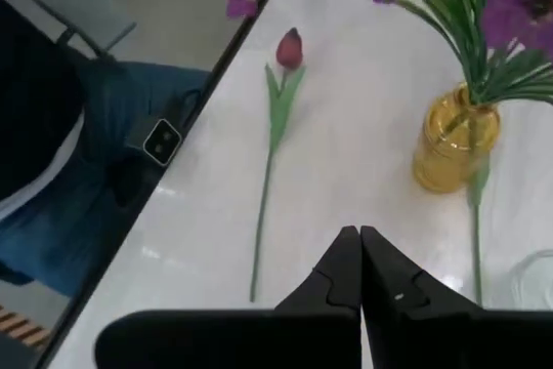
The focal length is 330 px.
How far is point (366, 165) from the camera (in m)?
0.382
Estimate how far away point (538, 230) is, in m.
0.339
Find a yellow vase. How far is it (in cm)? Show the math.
Location: (461, 123)
Opposite edges: (424, 121), (479, 161)
Size in pixels = √((479 − 424)² + (161 − 121)²) = 68 px
Physical size ≈ 6.1 cm
Depth = focal length × physical size ÷ size in pixels = 330 × 6.1 ÷ 68 = 29.6 cm
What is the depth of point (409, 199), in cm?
36.3
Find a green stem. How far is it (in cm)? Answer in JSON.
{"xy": [269, 157], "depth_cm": 39.1}
